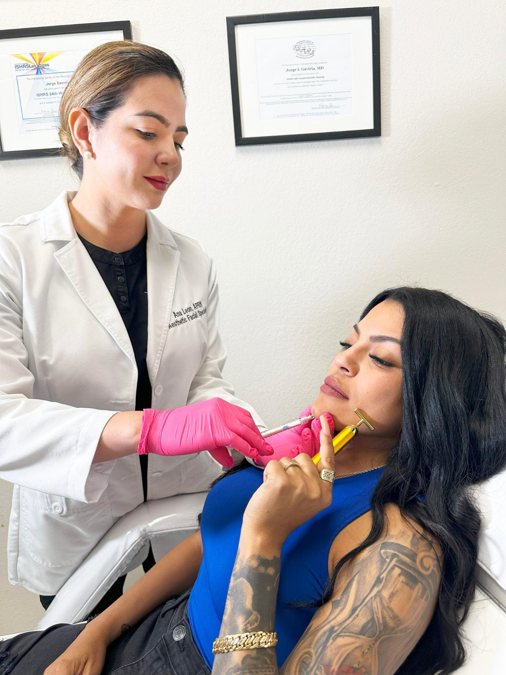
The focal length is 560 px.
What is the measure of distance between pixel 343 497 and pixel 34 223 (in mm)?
940

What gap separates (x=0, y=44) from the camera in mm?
1681

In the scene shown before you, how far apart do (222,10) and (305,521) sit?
1.49 m

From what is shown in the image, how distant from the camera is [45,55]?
5.53 feet

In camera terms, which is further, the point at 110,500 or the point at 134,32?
the point at 134,32

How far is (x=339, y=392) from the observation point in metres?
1.14

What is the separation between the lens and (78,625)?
121 cm

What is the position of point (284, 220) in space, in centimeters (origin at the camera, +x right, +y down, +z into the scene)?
(10, -37, 181)

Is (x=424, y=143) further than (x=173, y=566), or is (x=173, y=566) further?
(x=424, y=143)

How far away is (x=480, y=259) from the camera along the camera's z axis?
6.05ft

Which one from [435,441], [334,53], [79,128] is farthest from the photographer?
[334,53]

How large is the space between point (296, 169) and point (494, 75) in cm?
67

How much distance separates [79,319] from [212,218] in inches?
26.7

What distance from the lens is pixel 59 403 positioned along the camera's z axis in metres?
1.28

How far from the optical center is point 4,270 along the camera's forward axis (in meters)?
1.24

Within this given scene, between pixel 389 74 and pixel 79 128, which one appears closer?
pixel 79 128

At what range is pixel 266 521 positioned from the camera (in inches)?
36.5

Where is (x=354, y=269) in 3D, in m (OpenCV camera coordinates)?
(0.33, -0.22, 1.84)

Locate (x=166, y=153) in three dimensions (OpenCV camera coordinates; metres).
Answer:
(-0.19, -0.41, 1.25)

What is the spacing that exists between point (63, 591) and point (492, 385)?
3.65 ft

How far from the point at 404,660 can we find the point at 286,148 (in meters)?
1.40

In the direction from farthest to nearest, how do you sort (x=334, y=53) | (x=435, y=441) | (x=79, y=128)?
(x=334, y=53) → (x=79, y=128) → (x=435, y=441)

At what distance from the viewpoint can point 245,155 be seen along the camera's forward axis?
5.79 feet
